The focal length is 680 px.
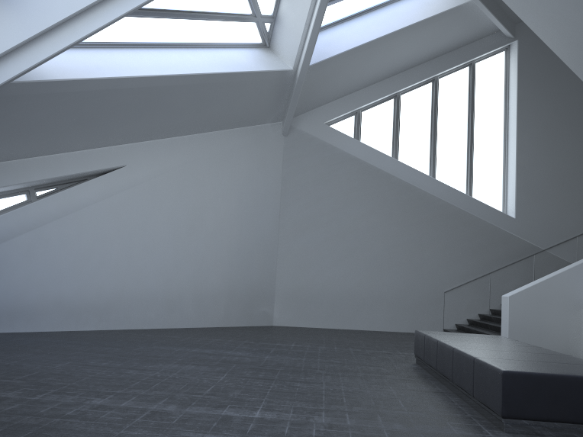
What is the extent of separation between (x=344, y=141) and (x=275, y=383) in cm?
1288

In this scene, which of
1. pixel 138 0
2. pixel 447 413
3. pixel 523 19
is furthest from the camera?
pixel 523 19

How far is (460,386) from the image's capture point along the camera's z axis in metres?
8.27

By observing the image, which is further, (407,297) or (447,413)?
(407,297)

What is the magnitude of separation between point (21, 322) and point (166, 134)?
5648 mm

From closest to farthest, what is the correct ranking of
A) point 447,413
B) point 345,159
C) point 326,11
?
1. point 447,413
2. point 326,11
3. point 345,159

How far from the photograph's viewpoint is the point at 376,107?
70.6 ft

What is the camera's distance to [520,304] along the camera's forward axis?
1412 centimetres

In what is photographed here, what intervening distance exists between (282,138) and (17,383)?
1374 centimetres

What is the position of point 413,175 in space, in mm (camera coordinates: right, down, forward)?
(3738, -1344, 20955)

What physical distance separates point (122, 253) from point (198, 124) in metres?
3.97

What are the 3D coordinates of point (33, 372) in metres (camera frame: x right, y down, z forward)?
(-3.09, 1.85, 8.06)

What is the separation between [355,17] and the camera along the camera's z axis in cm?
1946

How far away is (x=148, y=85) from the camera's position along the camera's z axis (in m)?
14.3

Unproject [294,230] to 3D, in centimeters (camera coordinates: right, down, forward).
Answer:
(7, 36, 1993)

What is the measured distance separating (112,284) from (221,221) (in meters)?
3.93

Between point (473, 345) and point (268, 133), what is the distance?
37.1ft

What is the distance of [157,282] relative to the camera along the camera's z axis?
15.8 meters

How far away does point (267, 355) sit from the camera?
462 inches

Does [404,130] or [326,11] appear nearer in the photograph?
[326,11]

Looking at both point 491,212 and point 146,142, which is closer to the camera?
point 146,142

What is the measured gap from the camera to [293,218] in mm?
19969

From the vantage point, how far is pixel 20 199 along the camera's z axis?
536 inches
